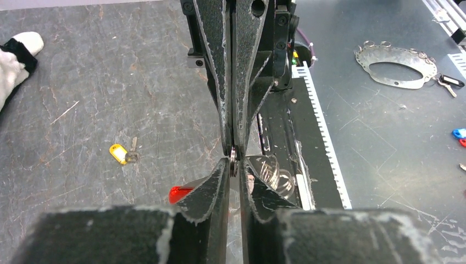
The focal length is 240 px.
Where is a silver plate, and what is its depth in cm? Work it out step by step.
Location: (372, 54)
Opposite edges: (356, 54), (434, 76)
Size in the image = √((434 − 356)² + (76 − 54)²) = 81 px
Real size ≈ 17.1 cm
Depth = focal length × real size ÷ size in the image = 240 × 17.1 ÷ 81 = 50.7 cm
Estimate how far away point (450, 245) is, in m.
0.354
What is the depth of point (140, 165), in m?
0.423
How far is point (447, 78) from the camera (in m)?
0.506
